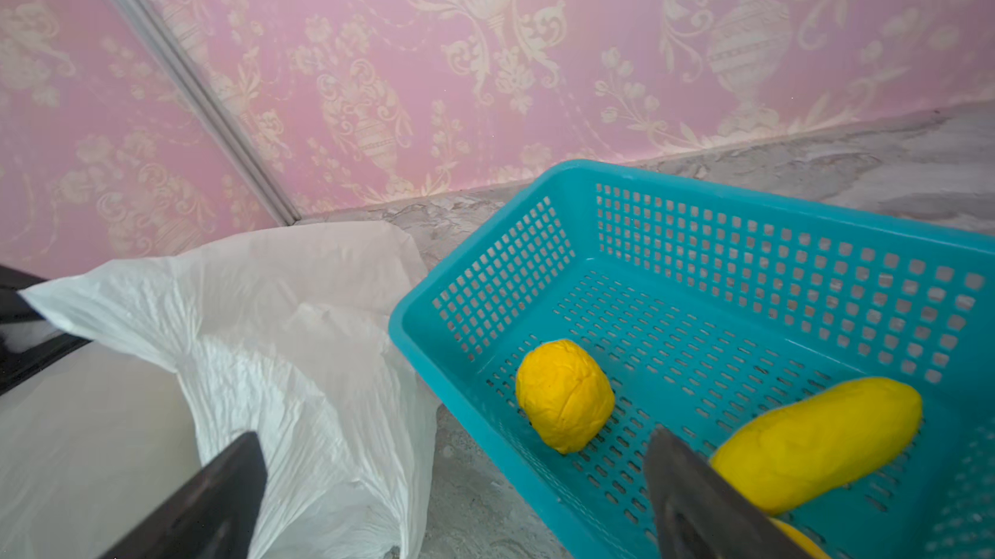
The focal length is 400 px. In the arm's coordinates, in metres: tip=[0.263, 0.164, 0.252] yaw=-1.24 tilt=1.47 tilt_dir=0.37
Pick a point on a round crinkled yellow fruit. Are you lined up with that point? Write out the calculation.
Round crinkled yellow fruit: pixel (564, 393)
Where the gripper would land if lowered straight down: below the picture
Error right in the picture ~ 0.017 m
Error up in the picture ~ 0.130 m
Picture right, in the arm's axes = (cos(yaw), sin(yaw)) = (cos(-1.24), sin(-1.24)) = (0.325, -0.946)
Picture up, in the arm's axes = (-sin(yaw), cos(yaw)) = (0.946, 0.325)
Move = error right * picture right + error up * picture up = 0.017 * (0.325, -0.946) + 0.130 * (0.946, 0.325) = (0.129, 0.026) m
New position = tip + move = (0.263, 0.164) + (0.129, 0.026) = (0.392, 0.190) m
Distance to move = sqrt(0.129**2 + 0.026**2) = 0.132 m
Lined up (within 0.02 m)? 0.132 >= 0.02, so no
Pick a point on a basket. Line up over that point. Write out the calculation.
Basket: pixel (733, 299)
Where the gripper would land if lowered straight down: below the picture
Error right in the picture ~ 0.171 m
Error up in the picture ~ 0.196 m
Picture right, in the arm's axes = (cos(yaw), sin(yaw)) = (cos(-1.24), sin(-1.24)) = (0.325, -0.946)
Picture up, in the arm's axes = (-sin(yaw), cos(yaw)) = (0.946, 0.325)
Move = error right * picture right + error up * picture up = 0.171 * (0.325, -0.946) + 0.196 * (0.946, 0.325) = (0.241, -0.098) m
New position = tip + move = (0.263, 0.164) + (0.241, -0.098) = (0.504, 0.066) m
Distance to move = sqrt(0.241**2 + (-0.098)**2) = 0.260 m
Already lined up (within 0.02 m)? 0.260 >= 0.02, so no
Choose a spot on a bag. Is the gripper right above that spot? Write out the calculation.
Bag: pixel (260, 314)
Where the gripper would land if lowered straight down: below the picture
Error right in the picture ~ -0.154 m
Error up in the picture ~ 0.145 m
Picture right, in the arm's axes = (cos(yaw), sin(yaw)) = (cos(-1.24), sin(-1.24)) = (0.325, -0.946)
Picture up, in the arm's axes = (-sin(yaw), cos(yaw)) = (0.946, 0.325)
Move = error right * picture right + error up * picture up = -0.154 * (0.325, -0.946) + 0.145 * (0.946, 0.325) = (0.087, 0.193) m
New position = tip + move = (0.263, 0.164) + (0.087, 0.193) = (0.350, 0.357) m
Distance to move = sqrt(0.087**2 + 0.193**2) = 0.212 m
Lined up (within 0.02 m)? 0.212 >= 0.02, so no
